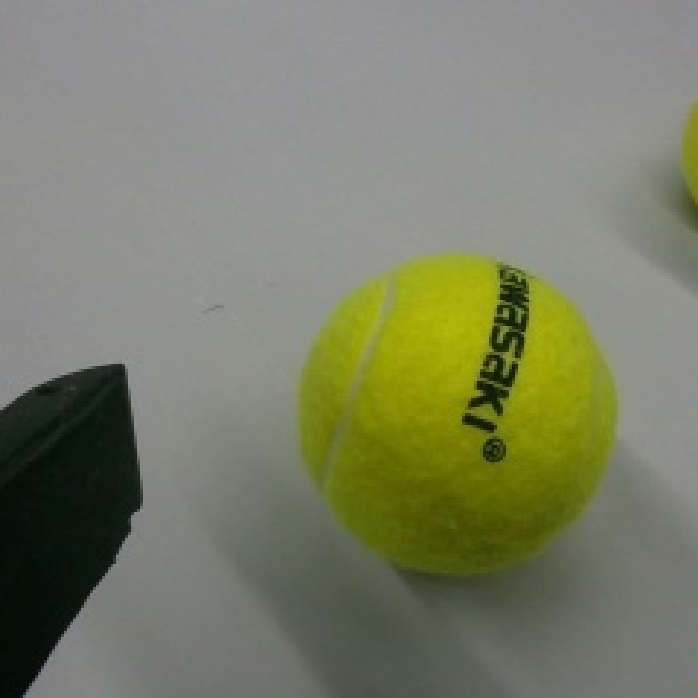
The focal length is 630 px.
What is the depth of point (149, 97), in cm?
24.4
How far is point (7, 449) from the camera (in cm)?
6.5
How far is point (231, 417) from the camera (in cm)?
16.9
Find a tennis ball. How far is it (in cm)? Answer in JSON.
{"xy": [460, 396], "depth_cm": 10.4}
